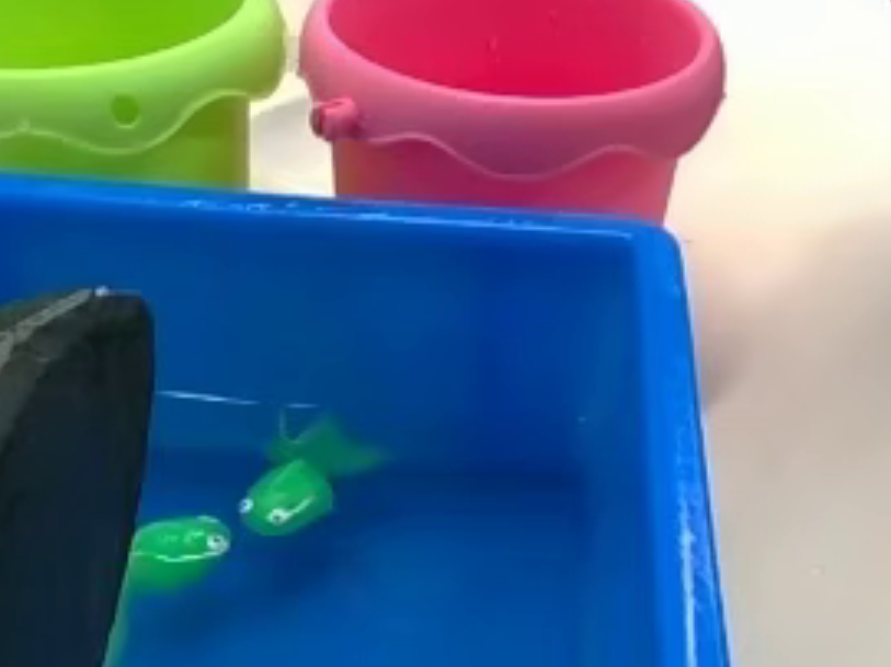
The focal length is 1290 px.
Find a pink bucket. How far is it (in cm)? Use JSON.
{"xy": [527, 67], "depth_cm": 40.4}
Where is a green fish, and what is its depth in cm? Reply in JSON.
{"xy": [294, 494], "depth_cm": 29.3}
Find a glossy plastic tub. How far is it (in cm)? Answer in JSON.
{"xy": [484, 652], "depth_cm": 26.8}
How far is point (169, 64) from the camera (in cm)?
31.1
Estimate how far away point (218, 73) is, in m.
0.320
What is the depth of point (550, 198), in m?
0.314
